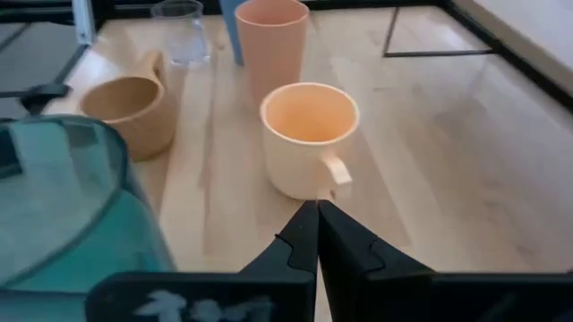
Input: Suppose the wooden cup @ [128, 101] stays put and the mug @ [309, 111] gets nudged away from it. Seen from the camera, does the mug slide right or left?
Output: right
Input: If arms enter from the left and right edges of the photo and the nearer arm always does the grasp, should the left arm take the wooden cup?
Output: yes
